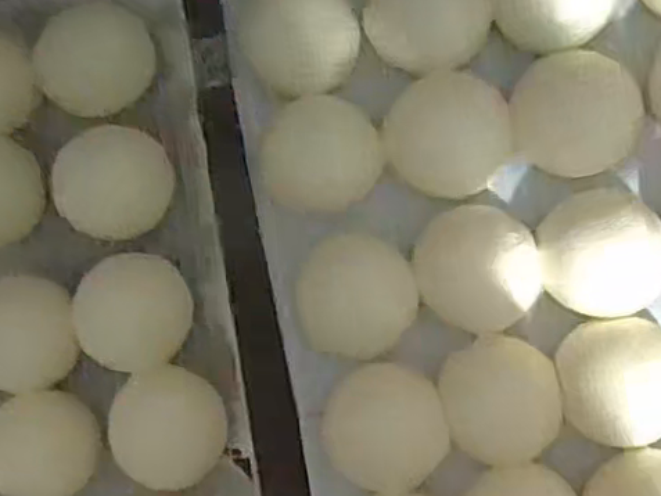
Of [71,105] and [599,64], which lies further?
[71,105]

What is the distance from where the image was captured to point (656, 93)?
58.6cm

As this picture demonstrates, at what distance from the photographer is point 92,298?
64.8 cm

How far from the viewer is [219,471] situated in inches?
25.61

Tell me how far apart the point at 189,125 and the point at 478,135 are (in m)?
0.225

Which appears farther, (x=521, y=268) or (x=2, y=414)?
(x=2, y=414)

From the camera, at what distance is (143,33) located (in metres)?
0.671

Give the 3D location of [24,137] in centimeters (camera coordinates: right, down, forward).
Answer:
(-23.9, -8.6, 67.1)

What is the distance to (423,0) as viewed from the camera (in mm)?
609

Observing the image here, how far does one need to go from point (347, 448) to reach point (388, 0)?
0.325 meters

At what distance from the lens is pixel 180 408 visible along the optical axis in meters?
0.648

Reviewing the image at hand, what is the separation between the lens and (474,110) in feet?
2.020

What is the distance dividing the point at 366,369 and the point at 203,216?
17.8cm

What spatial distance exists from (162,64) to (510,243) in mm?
306

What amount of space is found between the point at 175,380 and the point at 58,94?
0.240 metres

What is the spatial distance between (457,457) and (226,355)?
0.192 metres

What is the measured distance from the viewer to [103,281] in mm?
640

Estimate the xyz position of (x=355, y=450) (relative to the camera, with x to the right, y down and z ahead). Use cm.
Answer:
(1.8, 14.5, 60.2)

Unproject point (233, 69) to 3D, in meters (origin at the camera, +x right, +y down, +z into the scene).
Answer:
(-0.075, -0.139, 0.662)

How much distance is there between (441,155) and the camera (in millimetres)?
617

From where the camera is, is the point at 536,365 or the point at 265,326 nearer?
the point at 536,365
